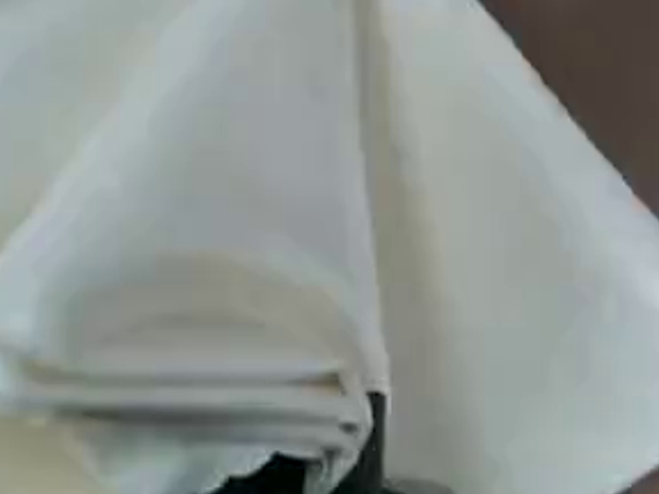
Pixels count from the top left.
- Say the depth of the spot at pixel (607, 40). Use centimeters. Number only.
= 20.6
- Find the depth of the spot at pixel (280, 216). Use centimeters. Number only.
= 14.4
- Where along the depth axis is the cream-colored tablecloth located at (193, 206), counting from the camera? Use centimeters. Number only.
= 14.0
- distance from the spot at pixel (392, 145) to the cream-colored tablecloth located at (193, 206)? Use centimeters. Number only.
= 4.0
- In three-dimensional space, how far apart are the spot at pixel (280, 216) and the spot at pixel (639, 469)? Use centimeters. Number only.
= 10.0
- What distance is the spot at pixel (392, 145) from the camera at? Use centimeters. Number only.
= 15.9
